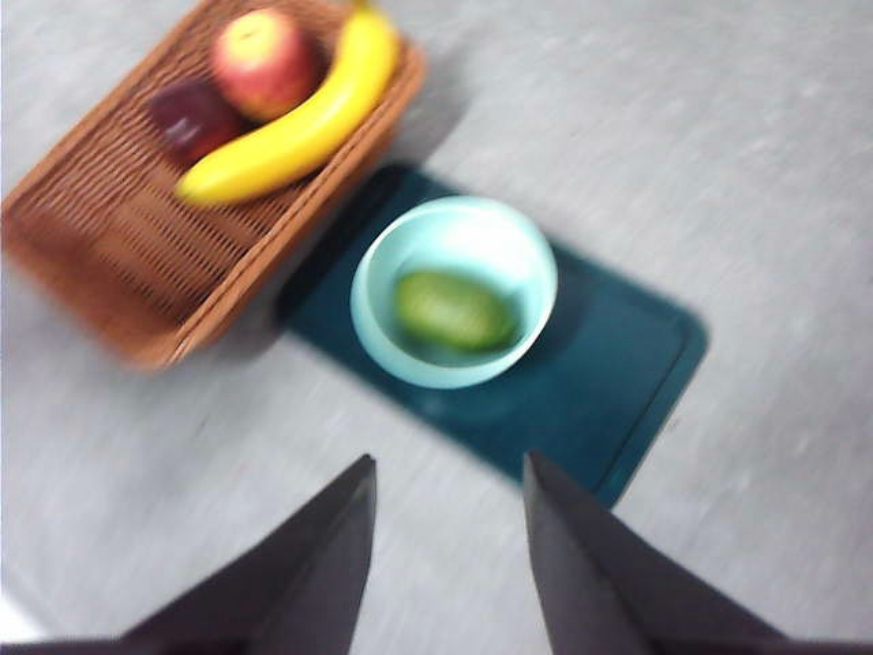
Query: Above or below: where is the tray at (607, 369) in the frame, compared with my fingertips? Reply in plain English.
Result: In the frame, the tray at (607, 369) is above the fingertips.
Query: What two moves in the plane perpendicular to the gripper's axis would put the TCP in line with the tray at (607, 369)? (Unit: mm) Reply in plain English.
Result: Go 104 mm to the right and 99 mm down.
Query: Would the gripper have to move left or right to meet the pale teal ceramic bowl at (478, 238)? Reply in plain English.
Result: Looks like right.
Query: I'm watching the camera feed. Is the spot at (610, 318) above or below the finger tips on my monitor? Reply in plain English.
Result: The spot at (610, 318) appears above the finger tips in the 2D image.
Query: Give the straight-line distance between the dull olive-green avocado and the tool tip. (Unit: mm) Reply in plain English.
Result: 250 mm away.
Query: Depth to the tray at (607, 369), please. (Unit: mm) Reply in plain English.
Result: Its depth is about 399 mm.
